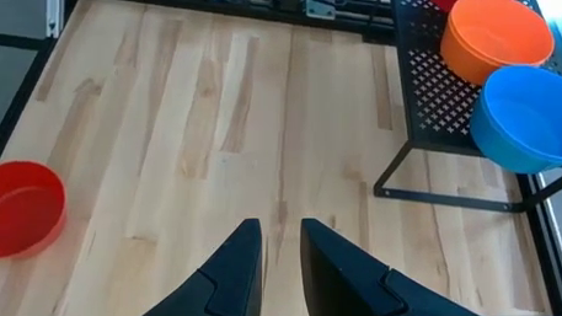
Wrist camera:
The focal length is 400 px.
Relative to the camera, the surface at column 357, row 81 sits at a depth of 67 centimetres.
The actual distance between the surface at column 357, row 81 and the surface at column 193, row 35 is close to 28 centimetres.
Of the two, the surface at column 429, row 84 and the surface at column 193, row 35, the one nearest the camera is the surface at column 429, row 84.
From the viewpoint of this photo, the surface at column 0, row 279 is 42 centimetres away.
